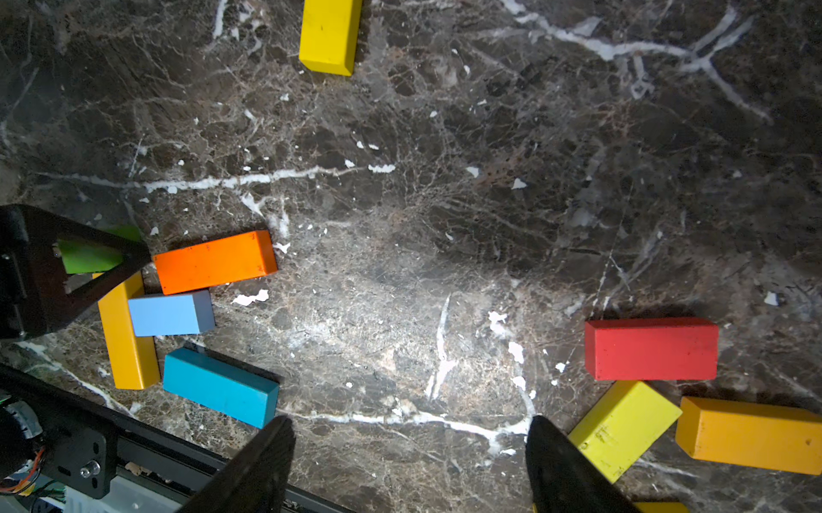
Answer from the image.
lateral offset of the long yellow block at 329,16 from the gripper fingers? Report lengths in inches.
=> 1.8 in left
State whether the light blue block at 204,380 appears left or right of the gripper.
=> left
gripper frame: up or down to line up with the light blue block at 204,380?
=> down
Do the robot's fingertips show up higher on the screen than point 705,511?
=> yes
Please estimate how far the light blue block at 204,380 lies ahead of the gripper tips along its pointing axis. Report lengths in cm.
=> ~9.6 cm
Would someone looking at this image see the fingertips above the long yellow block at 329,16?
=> no
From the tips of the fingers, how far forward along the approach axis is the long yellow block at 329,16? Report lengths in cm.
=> ~14.4 cm
